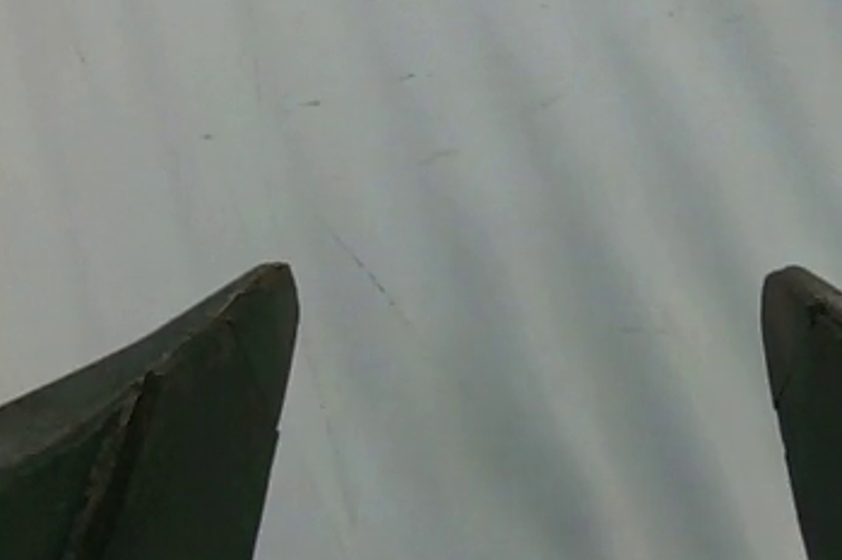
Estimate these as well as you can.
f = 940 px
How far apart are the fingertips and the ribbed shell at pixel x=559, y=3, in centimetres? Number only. 13.0
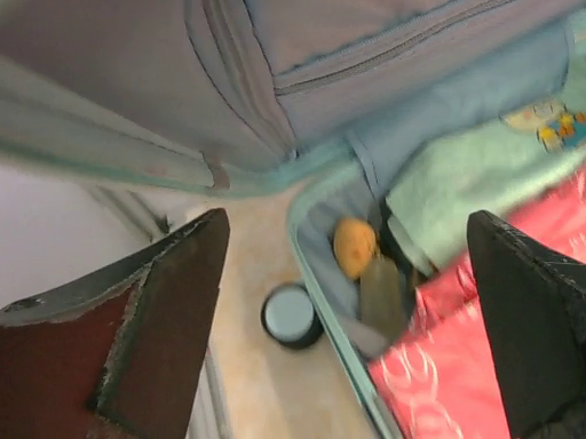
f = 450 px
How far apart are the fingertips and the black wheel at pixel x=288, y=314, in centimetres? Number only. 30.7
